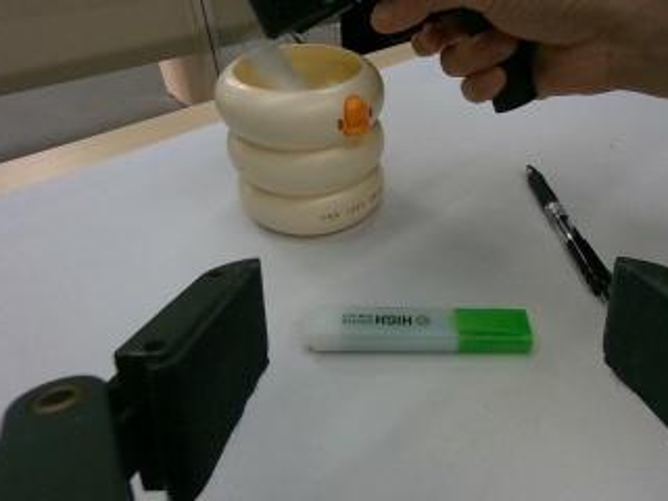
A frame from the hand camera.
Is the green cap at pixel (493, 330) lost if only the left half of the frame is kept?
Yes
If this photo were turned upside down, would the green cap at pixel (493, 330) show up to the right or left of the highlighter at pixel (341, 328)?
Left
